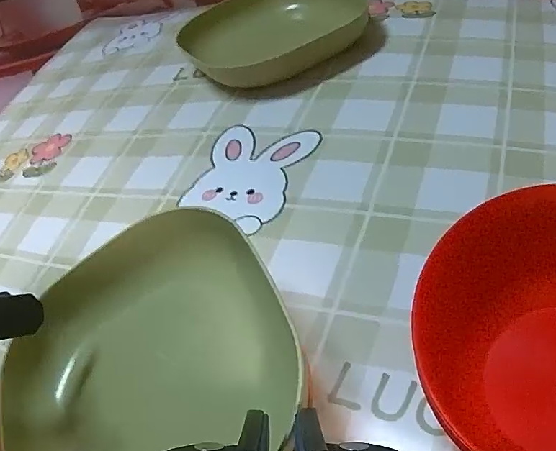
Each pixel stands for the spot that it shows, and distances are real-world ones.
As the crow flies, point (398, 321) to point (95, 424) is 5.5 inches.
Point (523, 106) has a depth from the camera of 12.3 inches.
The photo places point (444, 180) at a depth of 11.3 inches.
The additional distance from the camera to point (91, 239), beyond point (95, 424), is 5.6 inches.
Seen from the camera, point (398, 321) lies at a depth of 9.4 inches.
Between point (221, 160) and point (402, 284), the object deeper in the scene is point (221, 160).
